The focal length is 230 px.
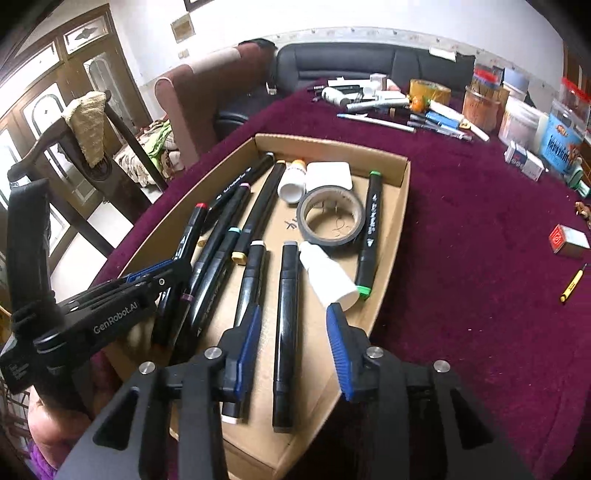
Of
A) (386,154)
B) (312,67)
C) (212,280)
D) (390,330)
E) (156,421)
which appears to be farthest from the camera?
(312,67)

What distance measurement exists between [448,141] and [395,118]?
4.30 inches

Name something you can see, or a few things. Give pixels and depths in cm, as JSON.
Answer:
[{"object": "grey-capped marker", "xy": [286, 332], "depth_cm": 14.6}, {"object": "white-capped marker", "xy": [251, 295], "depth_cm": 16.7}, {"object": "green-capped marker", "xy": [369, 229], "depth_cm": 18.6}]

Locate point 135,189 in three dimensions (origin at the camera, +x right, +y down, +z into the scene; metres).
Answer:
(-0.472, -0.176, 0.538)

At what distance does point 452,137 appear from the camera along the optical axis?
0.970 ft

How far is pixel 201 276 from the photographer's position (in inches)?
7.30

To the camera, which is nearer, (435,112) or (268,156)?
(268,156)

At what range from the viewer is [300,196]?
22.0 centimetres

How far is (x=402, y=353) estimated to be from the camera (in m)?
0.138

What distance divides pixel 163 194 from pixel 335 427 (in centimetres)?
35.5

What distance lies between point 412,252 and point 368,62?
4.749ft

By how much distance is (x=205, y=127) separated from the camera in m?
1.163

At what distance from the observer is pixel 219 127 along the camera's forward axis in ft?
3.942

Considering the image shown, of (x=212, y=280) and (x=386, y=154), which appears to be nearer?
(x=212, y=280)

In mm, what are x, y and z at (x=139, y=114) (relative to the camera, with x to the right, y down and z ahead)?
(-2101, -1835, 2144)

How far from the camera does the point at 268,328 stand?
163 millimetres

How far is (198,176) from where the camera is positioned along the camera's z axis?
307mm

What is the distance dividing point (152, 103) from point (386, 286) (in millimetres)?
3467
